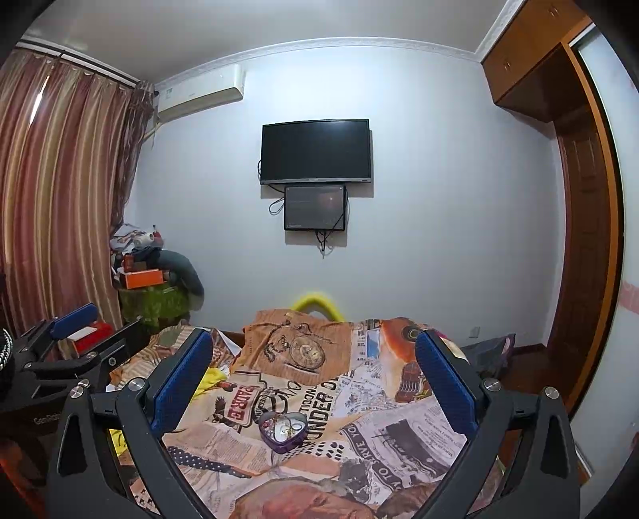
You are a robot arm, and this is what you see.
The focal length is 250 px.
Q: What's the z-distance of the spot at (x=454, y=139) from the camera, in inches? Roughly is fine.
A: approx. 53 inches
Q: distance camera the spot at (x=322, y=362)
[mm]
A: approx. 793 millimetres
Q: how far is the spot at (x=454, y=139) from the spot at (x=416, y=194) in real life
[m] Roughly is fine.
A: approx. 0.53 metres
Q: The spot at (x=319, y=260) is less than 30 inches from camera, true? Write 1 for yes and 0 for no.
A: 0
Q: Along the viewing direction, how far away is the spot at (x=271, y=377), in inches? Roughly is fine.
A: approx. 28 inches
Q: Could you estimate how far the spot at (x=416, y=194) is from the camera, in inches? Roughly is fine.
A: approx. 57 inches
